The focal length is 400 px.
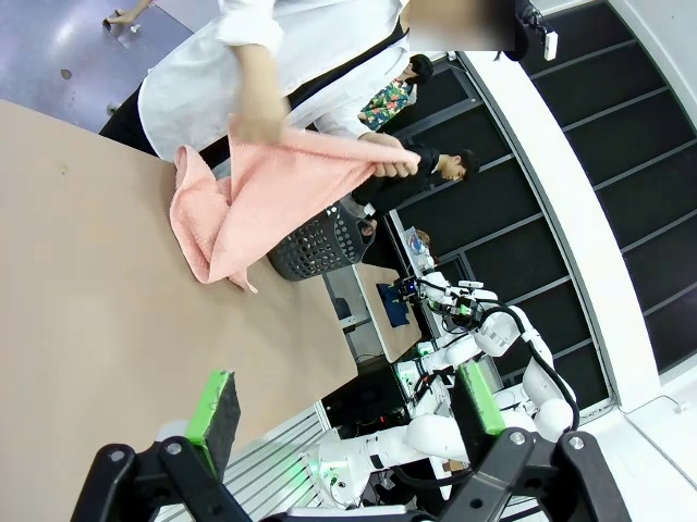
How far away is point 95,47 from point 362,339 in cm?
259.3

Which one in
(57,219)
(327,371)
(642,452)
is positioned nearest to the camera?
(57,219)

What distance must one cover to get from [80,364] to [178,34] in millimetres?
3534

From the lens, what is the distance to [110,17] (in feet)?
6.545

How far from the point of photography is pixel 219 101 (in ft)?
2.390

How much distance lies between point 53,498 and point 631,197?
5.102 m

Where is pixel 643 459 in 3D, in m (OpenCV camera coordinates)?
(2.763, 1.800, 2.621)

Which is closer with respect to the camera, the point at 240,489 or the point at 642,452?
the point at 240,489

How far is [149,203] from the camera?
0.660 meters

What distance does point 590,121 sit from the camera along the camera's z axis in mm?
3904

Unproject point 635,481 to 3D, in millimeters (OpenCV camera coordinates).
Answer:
(2540, 1890, 2432)

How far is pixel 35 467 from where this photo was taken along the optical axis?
0.288 m

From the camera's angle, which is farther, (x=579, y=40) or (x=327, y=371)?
(x=579, y=40)

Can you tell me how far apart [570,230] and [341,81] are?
411.5 cm

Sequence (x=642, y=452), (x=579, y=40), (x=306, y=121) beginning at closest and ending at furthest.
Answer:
(x=306, y=121) → (x=642, y=452) → (x=579, y=40)

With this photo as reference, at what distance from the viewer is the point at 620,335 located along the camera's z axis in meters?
3.704

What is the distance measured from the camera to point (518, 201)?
4.507 m

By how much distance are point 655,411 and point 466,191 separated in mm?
3503

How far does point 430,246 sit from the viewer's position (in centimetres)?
489.6

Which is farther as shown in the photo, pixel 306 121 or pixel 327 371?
pixel 327 371

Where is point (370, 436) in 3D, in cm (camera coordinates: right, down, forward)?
(6.7, 48.1, 104.9)

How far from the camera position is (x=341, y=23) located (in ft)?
2.210

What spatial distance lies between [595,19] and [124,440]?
609.8 centimetres
